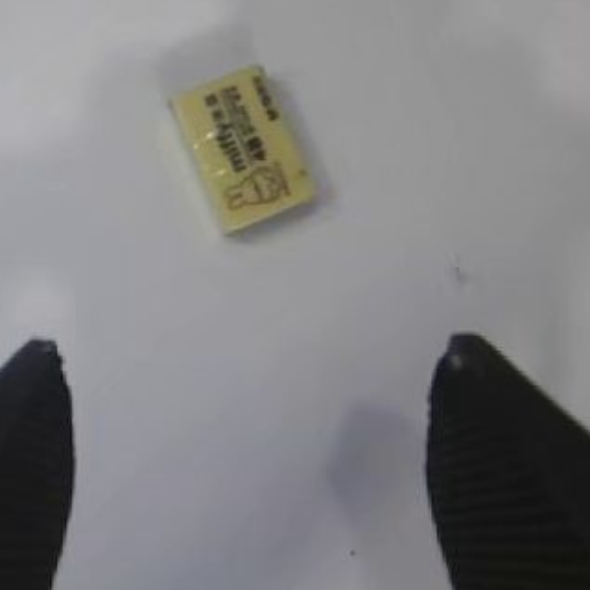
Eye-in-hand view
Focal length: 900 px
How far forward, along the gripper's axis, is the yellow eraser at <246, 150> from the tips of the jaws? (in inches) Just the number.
3.1

